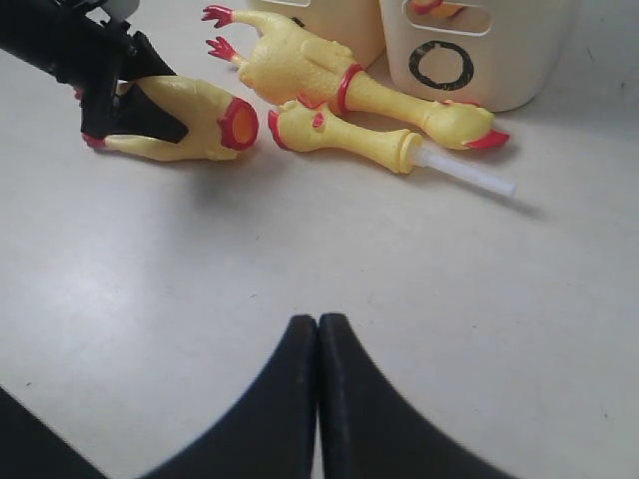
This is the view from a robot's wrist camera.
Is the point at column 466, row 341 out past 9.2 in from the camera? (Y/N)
Y.
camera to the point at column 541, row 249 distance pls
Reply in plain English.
Along the camera's viewing axis, the point at column 541, row 249 is 0.395 m out.
